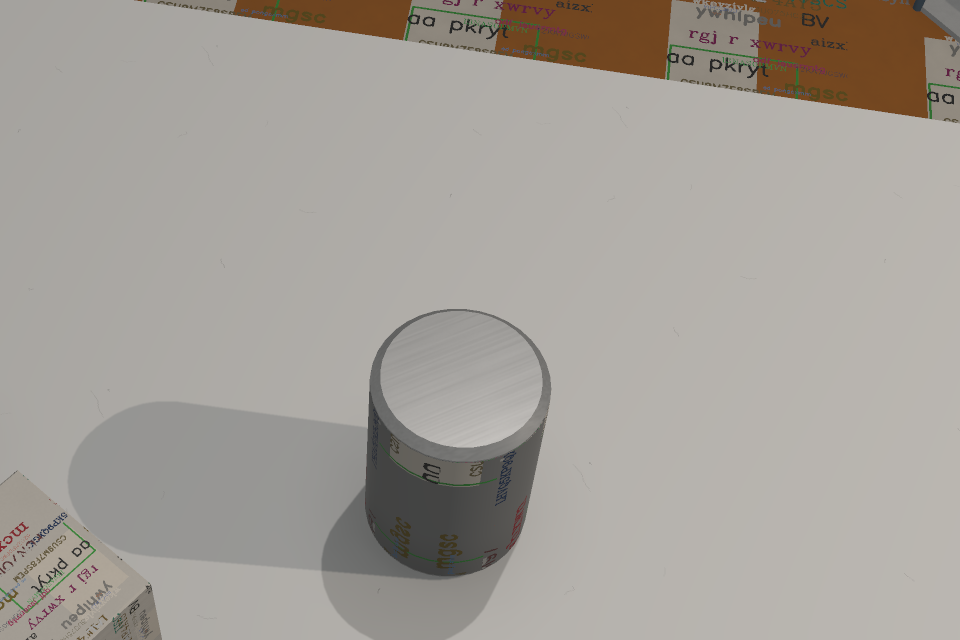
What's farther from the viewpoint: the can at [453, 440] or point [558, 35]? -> Point [558, 35].
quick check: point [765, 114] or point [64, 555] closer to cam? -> Point [64, 555], it seems.
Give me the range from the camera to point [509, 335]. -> About 66.6 centimeters from the camera.
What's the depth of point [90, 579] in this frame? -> Maybe 51.8 centimeters.
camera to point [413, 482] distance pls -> Somewhere near 65.7 centimeters.
